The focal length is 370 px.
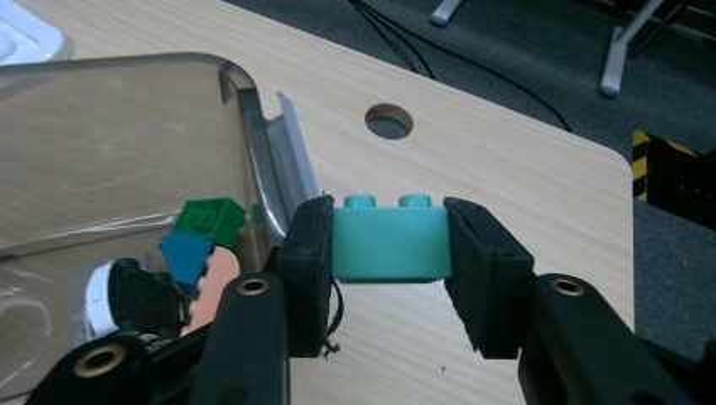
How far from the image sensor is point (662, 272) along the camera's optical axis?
105.6 centimetres

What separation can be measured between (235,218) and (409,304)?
0.142 m

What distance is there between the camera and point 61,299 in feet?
0.805

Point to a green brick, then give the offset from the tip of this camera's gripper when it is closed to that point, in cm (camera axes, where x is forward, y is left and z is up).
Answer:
(210, 220), offset (14.3, 11.1, -0.6)

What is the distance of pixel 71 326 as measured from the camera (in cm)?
23.6

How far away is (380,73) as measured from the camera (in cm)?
40.9

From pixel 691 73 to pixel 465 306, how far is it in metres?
2.236

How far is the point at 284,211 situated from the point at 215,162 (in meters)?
0.132

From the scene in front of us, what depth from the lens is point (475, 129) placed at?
1.248 feet

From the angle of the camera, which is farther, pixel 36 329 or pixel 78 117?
pixel 36 329

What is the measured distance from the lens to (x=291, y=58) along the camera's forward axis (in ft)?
1.324

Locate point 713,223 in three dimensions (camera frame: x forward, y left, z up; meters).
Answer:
(1.174, -1.145, -0.069)

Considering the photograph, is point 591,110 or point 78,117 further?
point 591,110

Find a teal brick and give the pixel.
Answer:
(389,238)

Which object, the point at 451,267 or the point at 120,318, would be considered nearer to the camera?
the point at 451,267

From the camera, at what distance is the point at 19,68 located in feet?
0.593

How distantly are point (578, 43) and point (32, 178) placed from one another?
6.606ft

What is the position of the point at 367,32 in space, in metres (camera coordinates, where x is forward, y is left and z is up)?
(1.505, -0.041, 0.697)

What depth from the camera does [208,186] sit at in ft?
0.933
